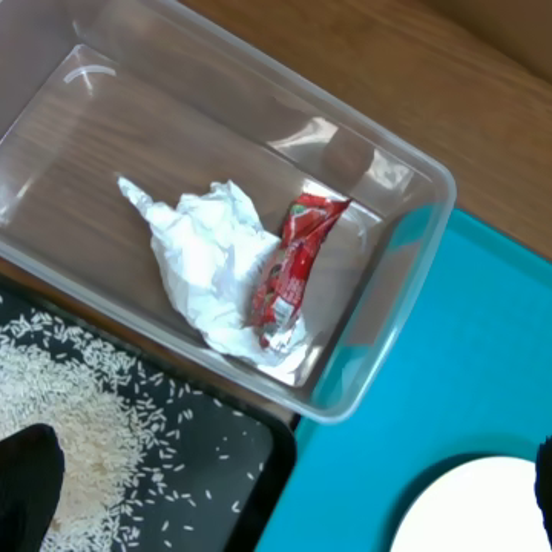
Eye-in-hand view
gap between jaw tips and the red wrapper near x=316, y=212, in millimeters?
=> 308 mm
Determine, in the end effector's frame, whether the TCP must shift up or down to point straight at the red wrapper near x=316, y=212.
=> down
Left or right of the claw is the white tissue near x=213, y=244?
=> left
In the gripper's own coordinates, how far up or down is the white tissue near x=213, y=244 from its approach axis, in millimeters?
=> down: 60 mm
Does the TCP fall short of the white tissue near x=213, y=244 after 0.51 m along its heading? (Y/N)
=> N
